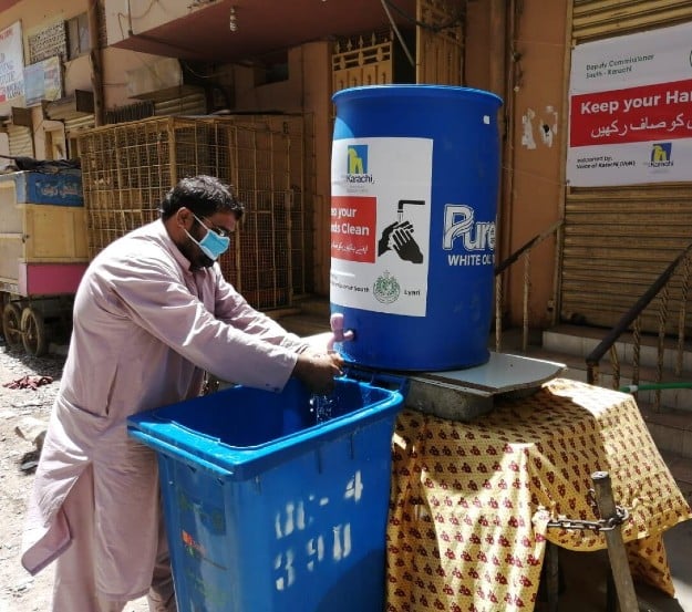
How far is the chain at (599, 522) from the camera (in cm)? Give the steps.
Edge pixels: (548, 527), (629, 514)
Physical size: about 20.8 cm
Size in pixels = sqrt((629 - 548)^2 + (527 - 514)^2) = 82 px
Focal length: about 590 px
Depth = focal length * physical size / size in pixels = 590 * 20.8 / 82 = 149.7 cm
